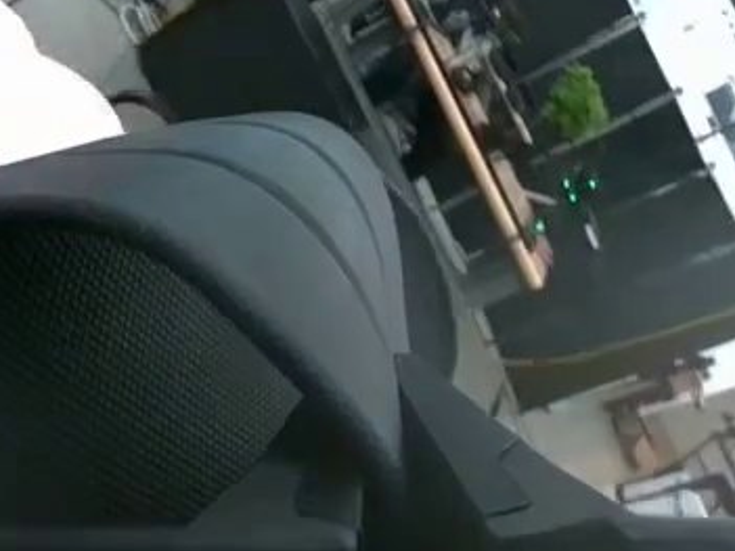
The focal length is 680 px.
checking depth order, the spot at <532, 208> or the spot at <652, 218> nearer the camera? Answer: spot at <532, 208>
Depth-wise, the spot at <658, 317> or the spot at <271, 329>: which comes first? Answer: spot at <271, 329>
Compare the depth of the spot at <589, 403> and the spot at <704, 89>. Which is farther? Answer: spot at <589, 403>
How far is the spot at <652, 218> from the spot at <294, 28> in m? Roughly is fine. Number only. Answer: 2.6
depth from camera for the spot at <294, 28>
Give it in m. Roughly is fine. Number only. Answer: 2.0
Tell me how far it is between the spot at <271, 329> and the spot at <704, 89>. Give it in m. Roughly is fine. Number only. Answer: 3.9
